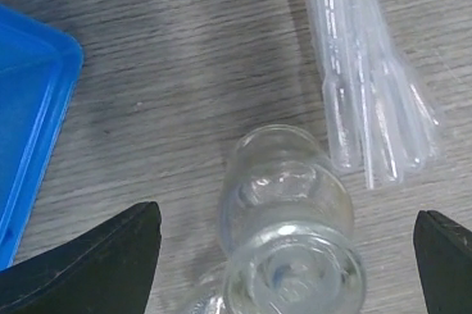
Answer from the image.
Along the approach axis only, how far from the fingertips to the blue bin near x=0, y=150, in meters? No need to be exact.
0.02 m
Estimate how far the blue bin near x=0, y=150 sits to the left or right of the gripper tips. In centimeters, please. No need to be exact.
left by 9 cm
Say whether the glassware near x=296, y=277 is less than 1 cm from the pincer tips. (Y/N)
N
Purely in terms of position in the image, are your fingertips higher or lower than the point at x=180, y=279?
higher
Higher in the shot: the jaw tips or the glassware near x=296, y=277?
the jaw tips
